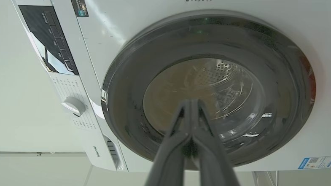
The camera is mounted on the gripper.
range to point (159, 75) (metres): 0.481
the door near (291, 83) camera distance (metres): 0.413
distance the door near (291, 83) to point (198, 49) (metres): 0.215
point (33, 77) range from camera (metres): 1.408
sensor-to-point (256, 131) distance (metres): 0.551
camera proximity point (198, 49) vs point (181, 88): point (198, 49)
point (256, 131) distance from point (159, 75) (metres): 0.309
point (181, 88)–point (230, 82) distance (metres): 0.130
